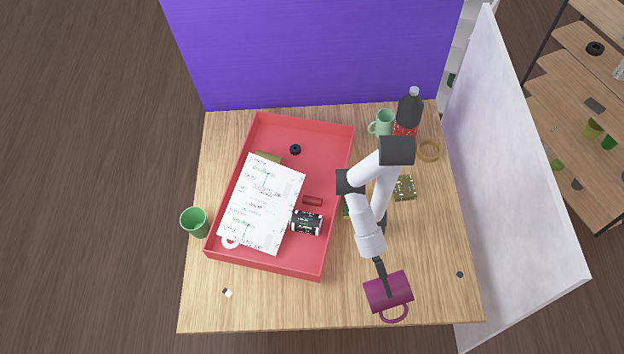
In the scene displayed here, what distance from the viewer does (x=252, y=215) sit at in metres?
1.421

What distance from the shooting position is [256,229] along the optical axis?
1418 mm

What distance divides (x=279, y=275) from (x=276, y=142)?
21.35 inches

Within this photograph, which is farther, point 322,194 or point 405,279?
point 322,194

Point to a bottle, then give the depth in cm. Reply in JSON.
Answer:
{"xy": [409, 113], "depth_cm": 143.2}

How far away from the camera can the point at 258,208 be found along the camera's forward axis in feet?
4.685

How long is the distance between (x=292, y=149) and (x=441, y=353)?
111.3 cm

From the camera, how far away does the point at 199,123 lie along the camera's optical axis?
2.587 meters

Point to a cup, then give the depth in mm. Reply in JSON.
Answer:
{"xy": [194, 221], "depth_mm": 1500}

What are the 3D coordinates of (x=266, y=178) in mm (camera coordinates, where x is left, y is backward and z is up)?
(158, -1446, -6)

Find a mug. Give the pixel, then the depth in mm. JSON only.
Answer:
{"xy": [381, 298], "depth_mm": 1033}

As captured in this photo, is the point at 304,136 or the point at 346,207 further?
the point at 304,136

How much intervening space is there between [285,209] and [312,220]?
10.0 centimetres

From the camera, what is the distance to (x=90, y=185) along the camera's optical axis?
2.400m

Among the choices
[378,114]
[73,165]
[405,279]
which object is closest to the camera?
[405,279]

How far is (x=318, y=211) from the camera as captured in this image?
1522mm

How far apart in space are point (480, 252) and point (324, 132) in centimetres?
73.6

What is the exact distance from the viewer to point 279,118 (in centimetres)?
168.0

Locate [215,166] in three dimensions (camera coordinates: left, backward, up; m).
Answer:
(0.376, -1.647, 0.040)

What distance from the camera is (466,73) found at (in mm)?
1557
